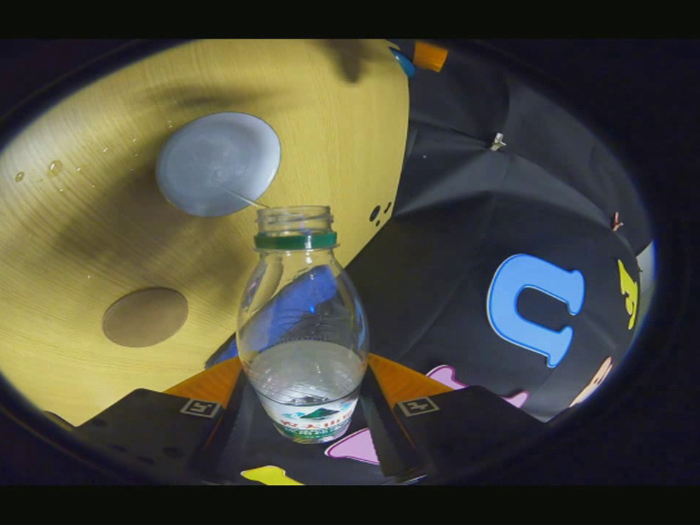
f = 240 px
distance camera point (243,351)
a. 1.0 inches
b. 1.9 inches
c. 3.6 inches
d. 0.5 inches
c
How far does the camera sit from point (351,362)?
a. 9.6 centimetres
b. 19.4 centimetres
a
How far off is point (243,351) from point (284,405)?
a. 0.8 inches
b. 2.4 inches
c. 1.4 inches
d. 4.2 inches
c
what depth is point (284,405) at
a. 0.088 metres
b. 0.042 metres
a
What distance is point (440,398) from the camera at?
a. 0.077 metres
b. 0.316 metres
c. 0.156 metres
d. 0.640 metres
a
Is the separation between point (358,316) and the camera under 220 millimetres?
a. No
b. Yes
b
